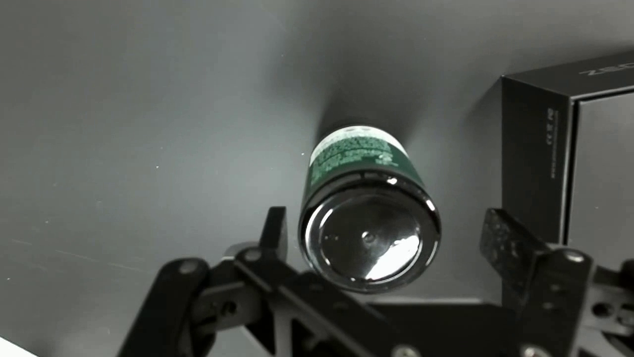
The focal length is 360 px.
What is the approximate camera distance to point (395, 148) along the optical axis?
0.19 metres

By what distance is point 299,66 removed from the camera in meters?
0.24

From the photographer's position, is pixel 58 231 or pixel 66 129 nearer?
pixel 66 129

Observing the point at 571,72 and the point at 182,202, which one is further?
the point at 182,202

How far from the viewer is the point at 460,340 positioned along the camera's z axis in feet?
0.27

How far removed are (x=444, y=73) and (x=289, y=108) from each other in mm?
107

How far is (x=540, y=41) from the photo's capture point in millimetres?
233

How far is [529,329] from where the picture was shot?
0.08 metres

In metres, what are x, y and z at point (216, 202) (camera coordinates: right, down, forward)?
(-0.081, 0.018, 0.289)

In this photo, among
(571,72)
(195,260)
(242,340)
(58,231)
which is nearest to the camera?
(195,260)

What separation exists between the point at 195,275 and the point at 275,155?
0.17 metres

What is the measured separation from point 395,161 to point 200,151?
0.16 meters

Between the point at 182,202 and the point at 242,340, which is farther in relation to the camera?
the point at 242,340

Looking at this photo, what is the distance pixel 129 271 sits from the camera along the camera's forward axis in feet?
1.05

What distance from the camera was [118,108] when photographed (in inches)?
10.30

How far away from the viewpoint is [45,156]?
0.917 ft

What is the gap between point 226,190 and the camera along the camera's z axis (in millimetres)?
285

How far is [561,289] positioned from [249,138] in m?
0.22

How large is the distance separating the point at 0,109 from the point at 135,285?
0.17m

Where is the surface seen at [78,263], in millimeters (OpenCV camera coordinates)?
(-211, 73, 320)

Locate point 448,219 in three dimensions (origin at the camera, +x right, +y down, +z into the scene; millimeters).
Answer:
(102, 31, 287)

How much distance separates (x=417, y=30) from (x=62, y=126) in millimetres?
261

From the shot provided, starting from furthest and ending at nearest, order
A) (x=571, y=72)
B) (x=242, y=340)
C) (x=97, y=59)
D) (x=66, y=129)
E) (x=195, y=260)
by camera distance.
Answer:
(x=242, y=340) > (x=66, y=129) > (x=97, y=59) > (x=571, y=72) > (x=195, y=260)
